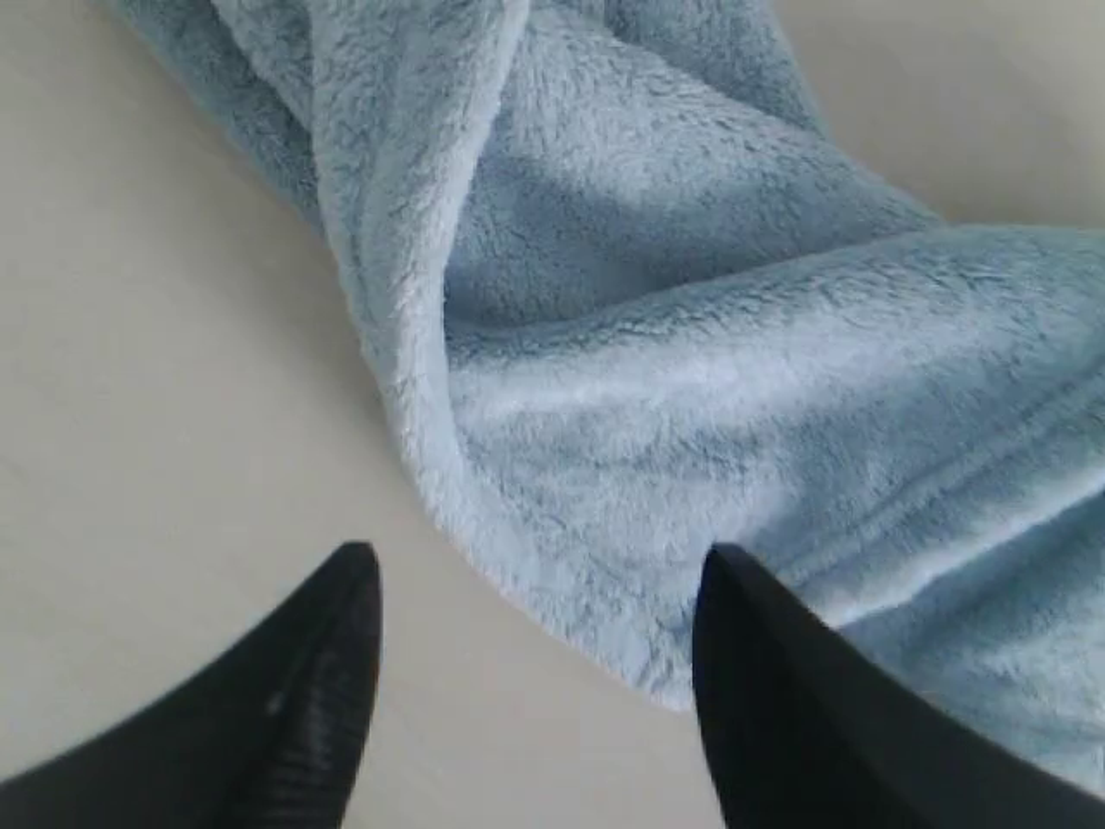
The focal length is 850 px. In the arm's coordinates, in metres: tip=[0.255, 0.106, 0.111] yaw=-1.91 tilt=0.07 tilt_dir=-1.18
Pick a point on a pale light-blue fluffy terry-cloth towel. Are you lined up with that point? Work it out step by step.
Pale light-blue fluffy terry-cloth towel: at (662, 332)
Spot straight below the gripper: (522, 396)
Offset right in the picture ≈ 0.034 m
Offset up in the picture ≈ 0.016 m
Picture right, in the arm's axes = (cos(yaw), sin(yaw)) = (cos(-1.91), sin(-1.91)) = (-0.333, -0.943)
Picture up, in the arm's axes = (-sin(yaw), cos(yaw)) = (0.943, -0.333)
Move = offset right × picture right + offset up × picture up = 0.034 × (-0.333, -0.943) + 0.016 × (0.943, -0.333) = (0.004, -0.037) m
Target = tip + move = (0.255, 0.106) + (0.004, -0.037) = (0.259, 0.069) m
Length of the move = √(0.004² + (-0.037)²) = 0.037 m
Lined up (within 0.02 m)? 0.037 ≥ 0.02, so no
